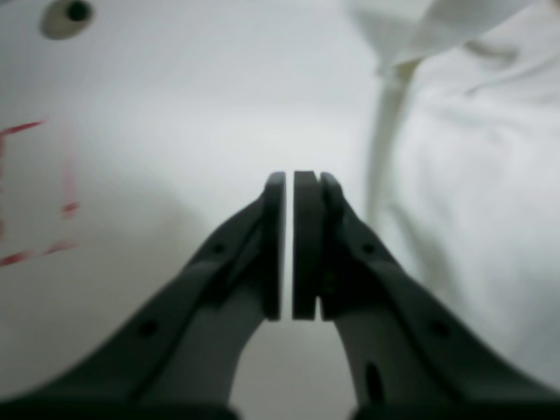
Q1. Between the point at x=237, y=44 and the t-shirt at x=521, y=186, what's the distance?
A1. Roughly 0.287 metres in a straight line.

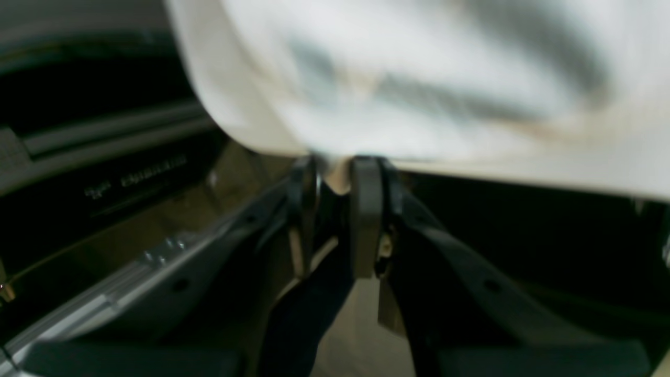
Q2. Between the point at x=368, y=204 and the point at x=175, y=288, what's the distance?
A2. Roughly 0.055 metres in a straight line.

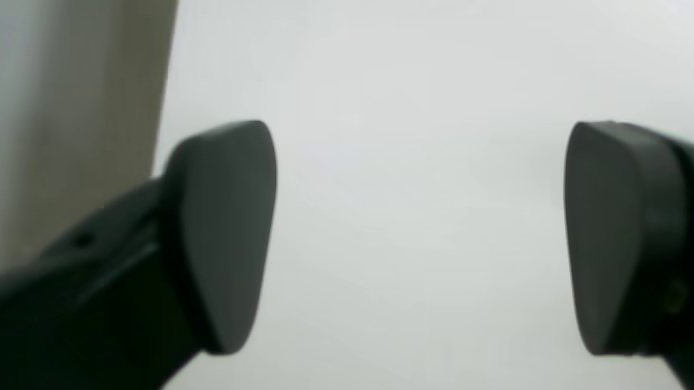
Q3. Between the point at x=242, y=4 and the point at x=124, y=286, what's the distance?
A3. Roughly 0.357 metres in a straight line.

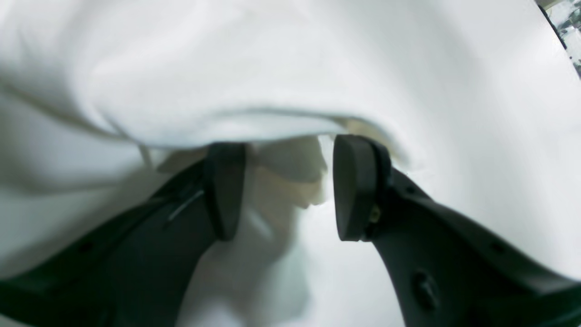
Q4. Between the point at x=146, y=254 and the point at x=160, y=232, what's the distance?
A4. Roughly 0.007 metres in a straight line.

